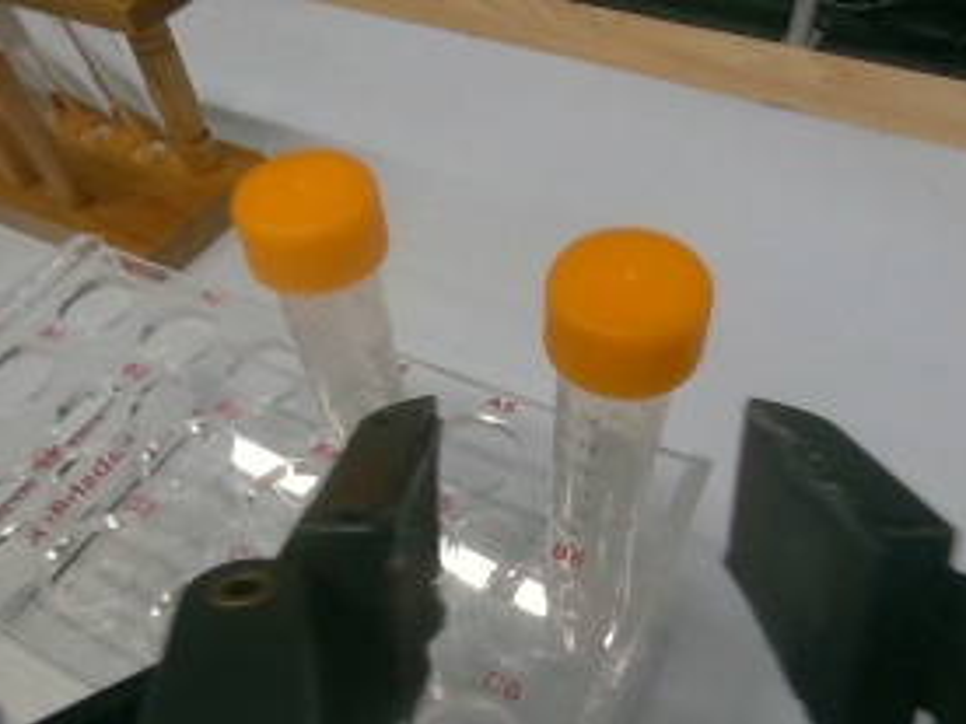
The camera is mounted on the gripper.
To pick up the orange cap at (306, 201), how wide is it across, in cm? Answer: 1.9 centimeters
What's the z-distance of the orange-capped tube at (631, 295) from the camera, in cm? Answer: 9.1 centimeters
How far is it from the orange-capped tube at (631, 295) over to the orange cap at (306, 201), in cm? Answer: 4.8 centimeters
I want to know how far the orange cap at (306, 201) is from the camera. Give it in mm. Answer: 105 millimeters
